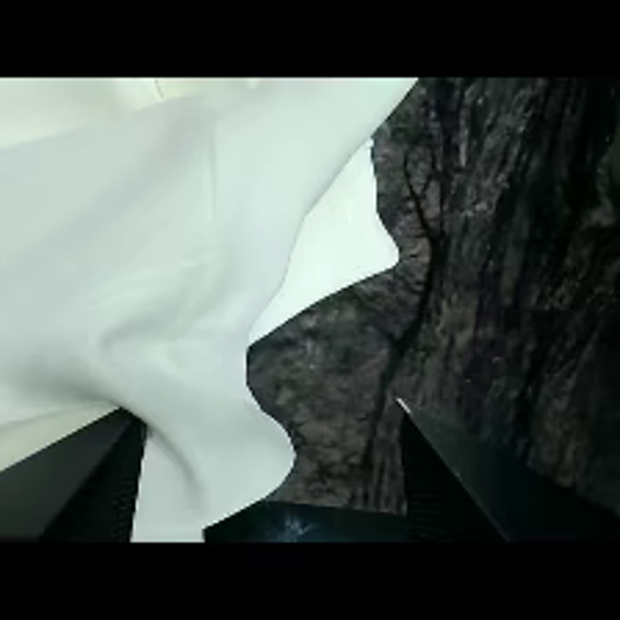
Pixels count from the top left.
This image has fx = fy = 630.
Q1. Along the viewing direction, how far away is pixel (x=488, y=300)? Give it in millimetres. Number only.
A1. 320

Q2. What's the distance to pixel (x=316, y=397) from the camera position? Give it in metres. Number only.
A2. 0.324

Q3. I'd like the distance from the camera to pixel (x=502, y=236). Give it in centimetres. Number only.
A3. 31.4

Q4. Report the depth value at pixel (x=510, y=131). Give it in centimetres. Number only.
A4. 30.4

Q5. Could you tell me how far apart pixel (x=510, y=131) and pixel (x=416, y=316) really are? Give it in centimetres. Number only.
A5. 9.8

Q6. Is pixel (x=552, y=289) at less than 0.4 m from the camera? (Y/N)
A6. Y

